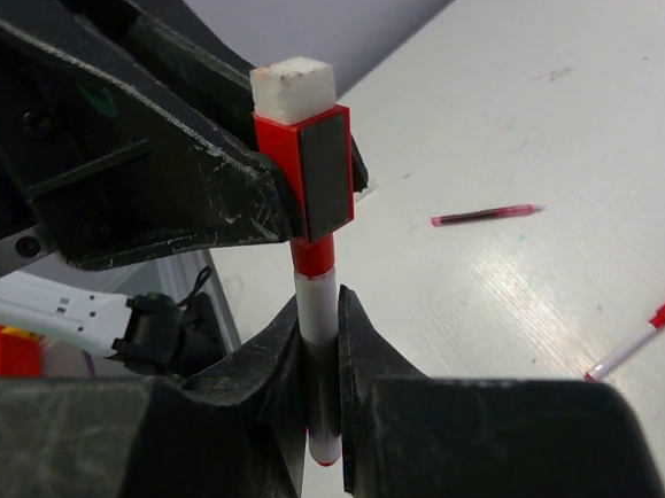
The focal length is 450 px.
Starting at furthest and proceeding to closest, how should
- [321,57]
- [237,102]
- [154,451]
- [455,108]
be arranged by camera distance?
[321,57] → [455,108] → [237,102] → [154,451]

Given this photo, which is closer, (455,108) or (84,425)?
(84,425)

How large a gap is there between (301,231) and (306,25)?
0.680 meters

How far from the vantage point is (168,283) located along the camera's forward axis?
74.1cm

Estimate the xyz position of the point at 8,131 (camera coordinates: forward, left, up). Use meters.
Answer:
(0.111, 0.080, 0.029)

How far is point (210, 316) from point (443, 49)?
1.682ft

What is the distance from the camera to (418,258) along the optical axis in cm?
52.3

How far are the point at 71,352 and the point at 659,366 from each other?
0.847 meters

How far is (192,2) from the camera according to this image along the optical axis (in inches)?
23.35

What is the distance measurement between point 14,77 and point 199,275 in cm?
59.8

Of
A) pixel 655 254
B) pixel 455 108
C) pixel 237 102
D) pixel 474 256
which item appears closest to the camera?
pixel 237 102

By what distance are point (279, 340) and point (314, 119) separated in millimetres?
48

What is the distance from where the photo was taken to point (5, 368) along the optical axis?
74.9 cm

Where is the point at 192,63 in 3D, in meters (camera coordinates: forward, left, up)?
(0.099, 0.031, 0.041)

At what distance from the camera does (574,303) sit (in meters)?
0.415

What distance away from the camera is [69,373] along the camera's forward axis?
2.527 ft

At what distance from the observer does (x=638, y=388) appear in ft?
1.189

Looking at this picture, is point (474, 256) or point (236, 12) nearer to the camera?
point (474, 256)

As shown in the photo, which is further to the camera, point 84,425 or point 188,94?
point 188,94

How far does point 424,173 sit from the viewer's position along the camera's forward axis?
0.572 metres

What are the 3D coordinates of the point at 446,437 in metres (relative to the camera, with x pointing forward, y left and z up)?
(0.031, -0.008, -0.013)

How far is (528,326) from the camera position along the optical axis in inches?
16.83
